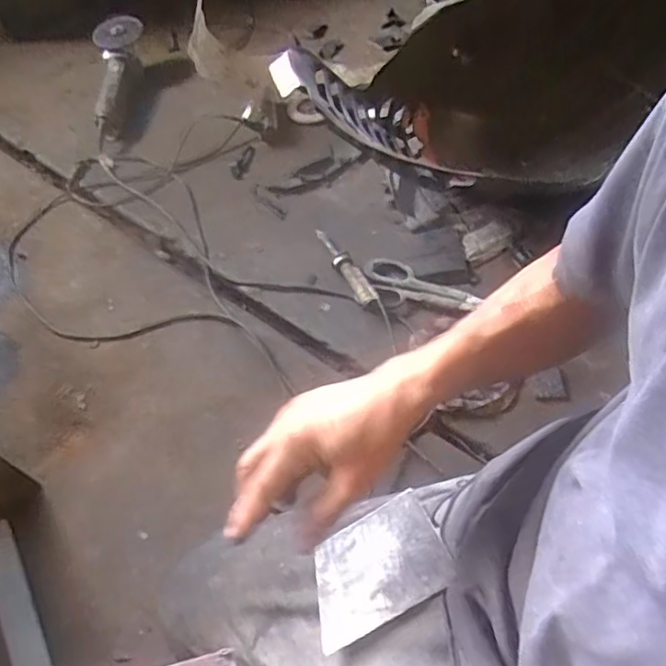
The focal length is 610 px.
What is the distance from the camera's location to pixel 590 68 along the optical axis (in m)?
1.013

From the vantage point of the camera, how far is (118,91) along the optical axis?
1.134 m

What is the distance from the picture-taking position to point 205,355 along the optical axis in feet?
2.861

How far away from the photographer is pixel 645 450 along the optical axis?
301 mm

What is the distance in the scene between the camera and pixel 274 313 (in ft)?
3.010

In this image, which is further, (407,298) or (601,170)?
(601,170)

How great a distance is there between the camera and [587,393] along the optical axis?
2.625 ft

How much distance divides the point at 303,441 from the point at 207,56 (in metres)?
0.900

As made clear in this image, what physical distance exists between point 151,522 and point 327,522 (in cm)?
43.5

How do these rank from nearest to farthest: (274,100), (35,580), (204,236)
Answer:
(35,580) → (204,236) → (274,100)

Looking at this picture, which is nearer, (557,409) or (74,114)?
(557,409)

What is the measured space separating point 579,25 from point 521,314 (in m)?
0.759

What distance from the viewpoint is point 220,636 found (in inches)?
22.27

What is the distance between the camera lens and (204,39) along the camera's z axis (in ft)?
3.423

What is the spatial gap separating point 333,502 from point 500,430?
45.4 cm

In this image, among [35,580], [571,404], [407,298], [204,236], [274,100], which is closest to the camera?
[35,580]

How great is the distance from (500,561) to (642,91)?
0.937m

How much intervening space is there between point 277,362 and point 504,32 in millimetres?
620

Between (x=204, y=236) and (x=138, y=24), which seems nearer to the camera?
(x=204, y=236)

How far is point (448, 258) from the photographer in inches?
37.03

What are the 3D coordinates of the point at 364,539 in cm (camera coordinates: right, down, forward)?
(2.6, 17.0, 50.2)

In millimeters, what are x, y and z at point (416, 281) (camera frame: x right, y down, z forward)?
(124, -78, 911)

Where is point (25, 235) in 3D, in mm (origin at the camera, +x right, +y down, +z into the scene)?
(-522, -165, 1035)
